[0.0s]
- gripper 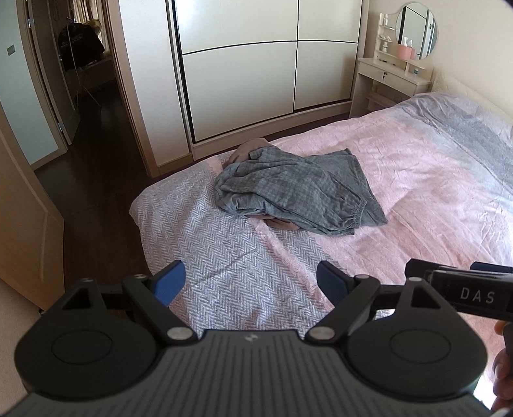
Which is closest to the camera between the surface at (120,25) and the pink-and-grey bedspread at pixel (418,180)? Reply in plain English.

Pretty sure it's the pink-and-grey bedspread at pixel (418,180).

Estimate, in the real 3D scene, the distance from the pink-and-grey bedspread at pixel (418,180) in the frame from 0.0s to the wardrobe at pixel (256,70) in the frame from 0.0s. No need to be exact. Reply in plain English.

Roughly 122 cm in a straight line.

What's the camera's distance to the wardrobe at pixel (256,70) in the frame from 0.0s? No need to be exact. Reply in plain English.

Maybe 142 cm.

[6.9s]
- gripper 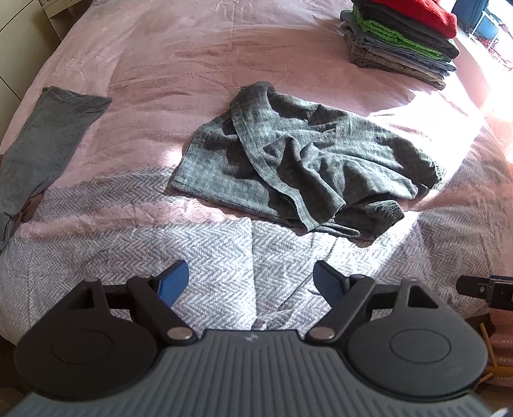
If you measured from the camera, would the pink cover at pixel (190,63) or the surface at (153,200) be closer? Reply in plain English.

The nearer one is the surface at (153,200).

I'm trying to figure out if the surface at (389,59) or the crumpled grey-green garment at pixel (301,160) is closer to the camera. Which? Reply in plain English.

The nearer one is the crumpled grey-green garment at pixel (301,160).

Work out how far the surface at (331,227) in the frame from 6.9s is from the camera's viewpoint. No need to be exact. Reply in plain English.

Somewhere near 33 cm.

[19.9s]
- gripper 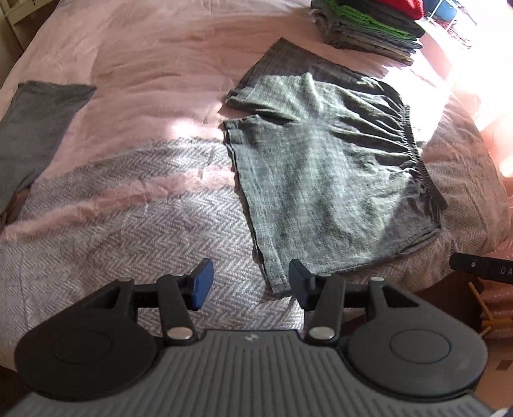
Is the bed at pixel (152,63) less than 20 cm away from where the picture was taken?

no

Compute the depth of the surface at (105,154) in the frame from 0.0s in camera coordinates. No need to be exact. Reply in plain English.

About 178 cm.

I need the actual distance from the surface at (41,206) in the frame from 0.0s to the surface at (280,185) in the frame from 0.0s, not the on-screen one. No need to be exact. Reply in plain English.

About 136 cm apart.

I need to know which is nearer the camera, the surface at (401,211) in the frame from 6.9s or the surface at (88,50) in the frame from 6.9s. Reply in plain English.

The surface at (401,211) in the frame from 6.9s, I think.

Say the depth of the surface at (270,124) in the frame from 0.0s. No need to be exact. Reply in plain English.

176 cm.

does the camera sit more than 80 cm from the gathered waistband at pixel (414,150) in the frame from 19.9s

no

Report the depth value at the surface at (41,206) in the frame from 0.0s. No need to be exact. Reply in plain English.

I'd say 100 cm.

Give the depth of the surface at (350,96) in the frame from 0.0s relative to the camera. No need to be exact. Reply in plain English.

202 cm, roughly.

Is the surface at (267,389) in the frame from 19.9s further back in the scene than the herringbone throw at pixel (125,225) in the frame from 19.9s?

no

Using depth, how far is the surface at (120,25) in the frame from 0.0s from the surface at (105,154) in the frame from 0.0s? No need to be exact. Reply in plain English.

About 124 cm, straight-line.

